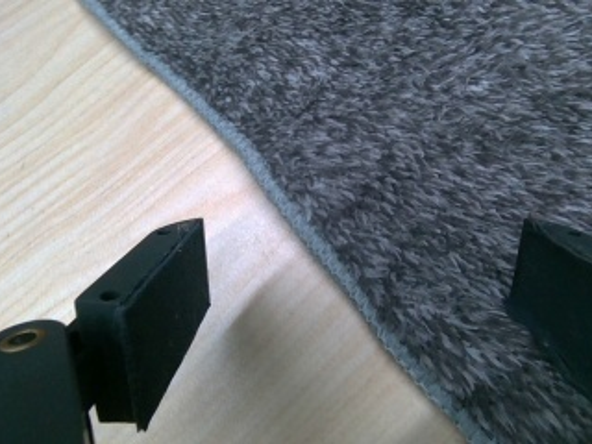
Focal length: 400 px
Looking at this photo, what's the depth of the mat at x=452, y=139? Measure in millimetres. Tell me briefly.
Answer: The mat at x=452, y=139 appears at a camera distance of 121mm.
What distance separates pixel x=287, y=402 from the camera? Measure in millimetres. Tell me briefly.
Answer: Pixel x=287, y=402 lies at roughly 103mm from the camera.
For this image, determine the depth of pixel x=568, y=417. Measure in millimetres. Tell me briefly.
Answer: The camera is separated from pixel x=568, y=417 by 87mm.
